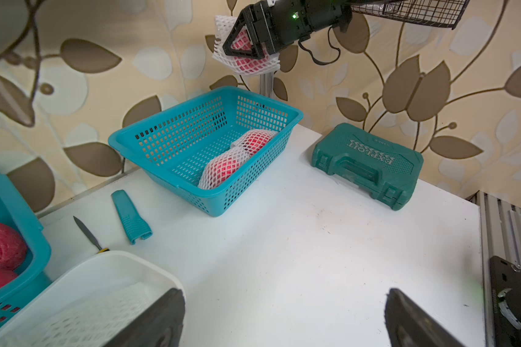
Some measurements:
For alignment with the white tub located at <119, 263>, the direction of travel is left.
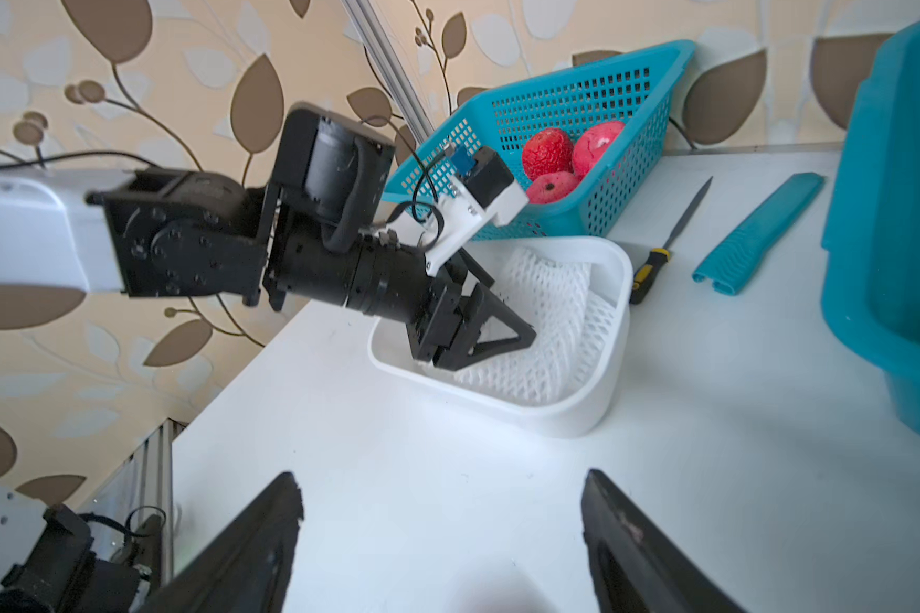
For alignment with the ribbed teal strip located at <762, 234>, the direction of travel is right.
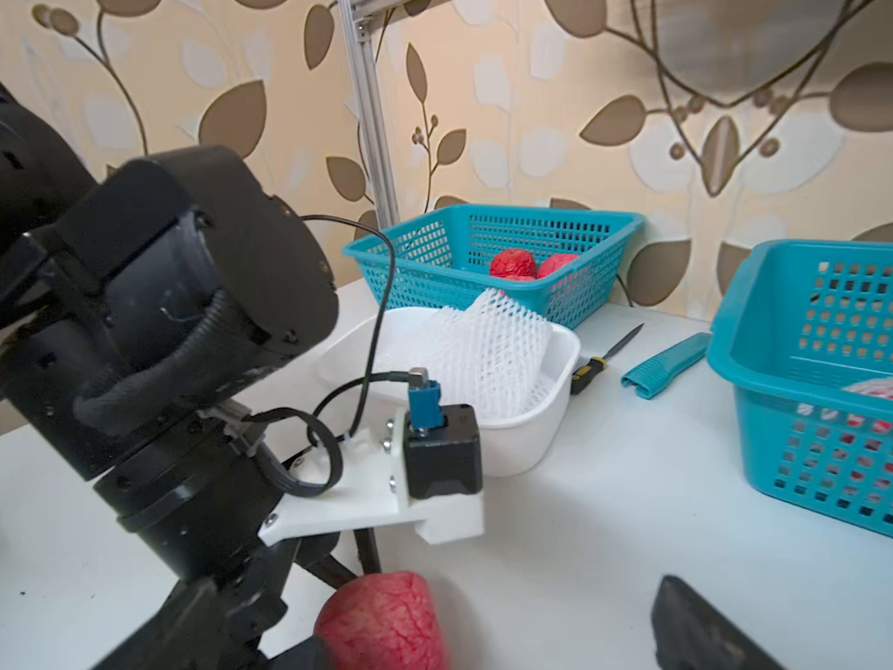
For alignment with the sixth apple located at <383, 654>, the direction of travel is left.
